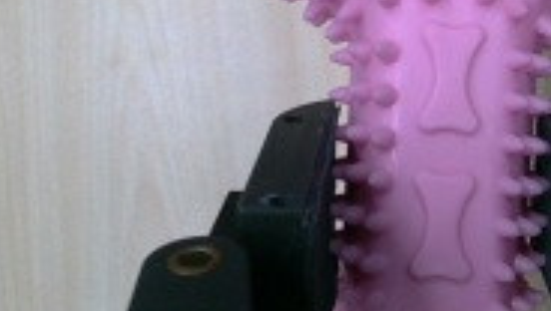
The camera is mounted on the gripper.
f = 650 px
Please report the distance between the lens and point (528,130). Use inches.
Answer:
Roughly 3.0in.
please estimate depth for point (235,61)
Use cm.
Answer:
Roughly 26.5cm.
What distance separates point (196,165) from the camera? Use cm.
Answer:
Roughly 26.5cm.
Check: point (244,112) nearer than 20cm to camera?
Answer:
No.
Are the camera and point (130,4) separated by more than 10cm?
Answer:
Yes.
